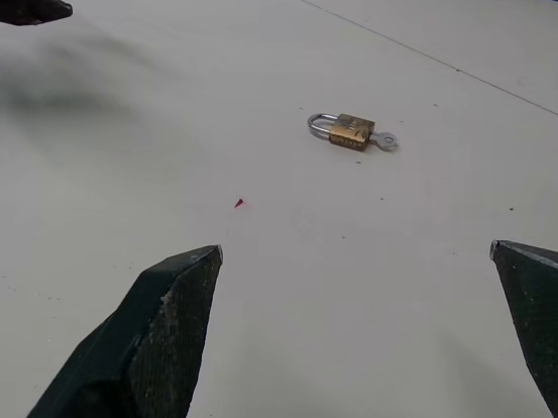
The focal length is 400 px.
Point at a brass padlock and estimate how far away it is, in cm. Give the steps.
Pixel: (350, 131)
Opposite edges: (308, 120), (395, 144)
Apparent size = sqrt((395 - 308)^2 + (144 - 120)^2) = 90 px
Actual size: about 5.6 cm
Depth = focal length * actual size / apparent size = 400 * 5.6 / 90 = 24.9 cm
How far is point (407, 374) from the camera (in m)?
0.134
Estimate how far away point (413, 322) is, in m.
0.151
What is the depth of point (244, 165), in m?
0.223
